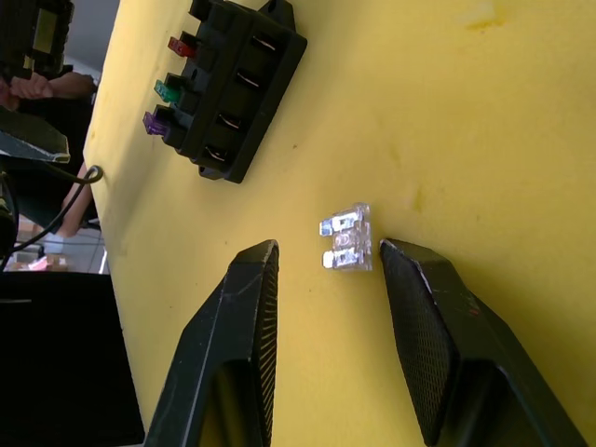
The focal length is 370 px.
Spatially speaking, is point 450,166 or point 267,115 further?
point 267,115

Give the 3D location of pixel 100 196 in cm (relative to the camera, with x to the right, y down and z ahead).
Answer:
(-21.1, -2.6, 38.8)

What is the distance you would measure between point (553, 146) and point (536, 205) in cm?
1.2

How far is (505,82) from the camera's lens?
0.263ft

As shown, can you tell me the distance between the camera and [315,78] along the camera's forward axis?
133mm

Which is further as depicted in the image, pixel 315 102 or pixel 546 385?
pixel 315 102

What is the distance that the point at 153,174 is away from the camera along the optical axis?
256 millimetres

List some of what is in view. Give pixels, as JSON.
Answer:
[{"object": "pale clear blade fuse", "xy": [346, 239]}]

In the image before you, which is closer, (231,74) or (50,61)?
(231,74)

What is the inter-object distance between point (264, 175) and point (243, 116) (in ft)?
0.088

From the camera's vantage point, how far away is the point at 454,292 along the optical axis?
0.222 ft

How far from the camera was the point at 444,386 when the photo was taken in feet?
0.200

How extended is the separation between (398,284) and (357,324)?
0.022 metres

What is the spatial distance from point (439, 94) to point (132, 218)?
0.811 ft

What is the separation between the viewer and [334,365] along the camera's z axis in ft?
0.338

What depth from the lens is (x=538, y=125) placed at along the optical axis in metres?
0.074

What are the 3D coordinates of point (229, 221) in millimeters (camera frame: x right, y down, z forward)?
(-31, 0, 164)

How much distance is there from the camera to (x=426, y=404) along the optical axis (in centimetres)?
6.8
